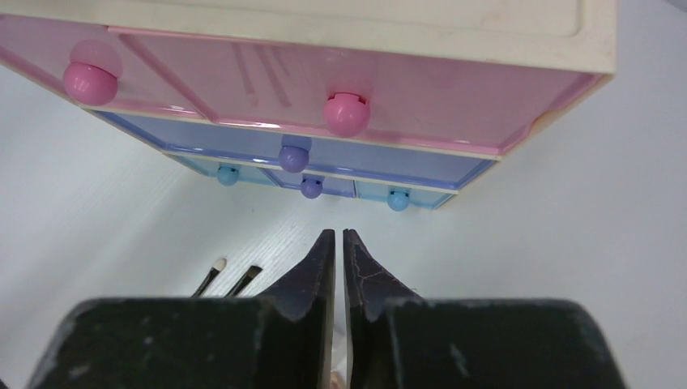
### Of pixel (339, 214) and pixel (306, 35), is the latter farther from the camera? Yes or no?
no

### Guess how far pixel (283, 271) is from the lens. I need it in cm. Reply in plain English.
Approximately 32 cm.

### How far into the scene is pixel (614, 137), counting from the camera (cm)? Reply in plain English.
It's 33 cm away.

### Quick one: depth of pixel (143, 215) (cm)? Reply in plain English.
35 cm or so.

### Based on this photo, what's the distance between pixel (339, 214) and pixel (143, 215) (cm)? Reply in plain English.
They're about 20 cm apart.

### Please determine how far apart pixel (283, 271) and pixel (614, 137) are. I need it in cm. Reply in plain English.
Roughly 34 cm.

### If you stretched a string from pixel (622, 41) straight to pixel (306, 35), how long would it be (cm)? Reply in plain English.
About 39 cm apart.

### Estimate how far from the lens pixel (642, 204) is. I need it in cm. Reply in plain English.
Around 31 cm.

